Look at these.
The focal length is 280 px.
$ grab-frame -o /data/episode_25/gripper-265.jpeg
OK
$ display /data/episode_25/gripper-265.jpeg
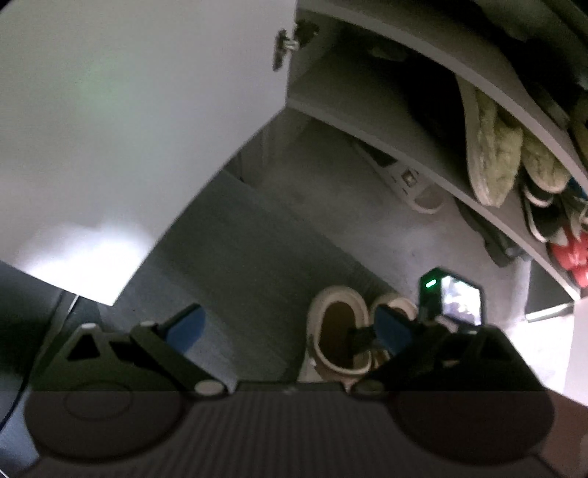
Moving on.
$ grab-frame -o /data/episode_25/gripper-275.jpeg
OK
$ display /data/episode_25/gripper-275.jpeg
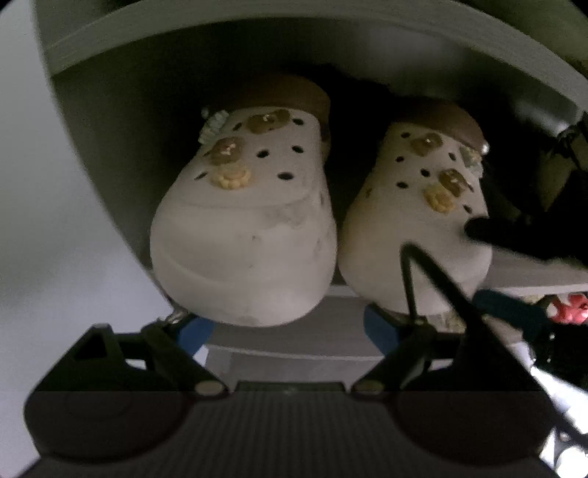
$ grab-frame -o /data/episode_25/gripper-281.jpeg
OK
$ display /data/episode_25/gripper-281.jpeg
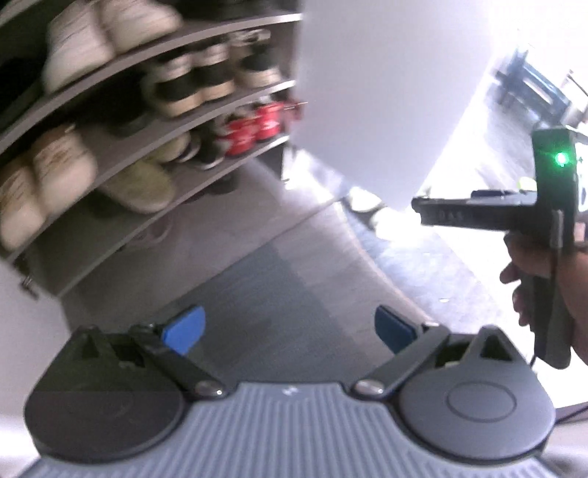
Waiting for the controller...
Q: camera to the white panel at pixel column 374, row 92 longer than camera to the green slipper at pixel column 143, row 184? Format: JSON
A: {"result": false}
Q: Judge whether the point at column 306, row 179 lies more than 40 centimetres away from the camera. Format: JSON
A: {"result": true}
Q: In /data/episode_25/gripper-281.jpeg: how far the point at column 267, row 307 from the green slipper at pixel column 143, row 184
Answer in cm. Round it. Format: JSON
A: {"result_cm": 43}
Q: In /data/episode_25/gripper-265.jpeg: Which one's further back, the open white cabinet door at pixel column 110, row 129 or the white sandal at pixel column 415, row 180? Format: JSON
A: {"result": "white sandal"}
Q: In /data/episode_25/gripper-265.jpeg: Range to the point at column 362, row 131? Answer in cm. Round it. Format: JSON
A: {"result_cm": 41}
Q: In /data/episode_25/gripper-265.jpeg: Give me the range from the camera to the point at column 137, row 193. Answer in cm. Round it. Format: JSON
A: {"result_cm": 24}
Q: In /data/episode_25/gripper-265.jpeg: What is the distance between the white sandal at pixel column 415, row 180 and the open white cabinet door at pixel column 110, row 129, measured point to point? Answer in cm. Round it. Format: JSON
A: {"result_cm": 60}
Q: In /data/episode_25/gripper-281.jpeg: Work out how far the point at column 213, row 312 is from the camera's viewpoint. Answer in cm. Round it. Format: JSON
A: {"result_cm": 68}
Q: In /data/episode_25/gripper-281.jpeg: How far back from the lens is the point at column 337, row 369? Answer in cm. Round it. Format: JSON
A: {"result_cm": 63}
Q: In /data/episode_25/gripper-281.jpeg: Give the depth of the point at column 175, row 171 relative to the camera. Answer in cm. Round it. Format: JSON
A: {"result_cm": 64}
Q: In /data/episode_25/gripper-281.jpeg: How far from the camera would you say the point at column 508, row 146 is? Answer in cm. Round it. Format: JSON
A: {"result_cm": 133}
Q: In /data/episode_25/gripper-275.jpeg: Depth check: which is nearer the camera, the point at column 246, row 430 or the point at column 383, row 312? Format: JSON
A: {"result": "point at column 246, row 430"}
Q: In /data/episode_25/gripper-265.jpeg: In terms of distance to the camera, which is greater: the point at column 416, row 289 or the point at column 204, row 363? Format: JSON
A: {"result": "point at column 416, row 289"}
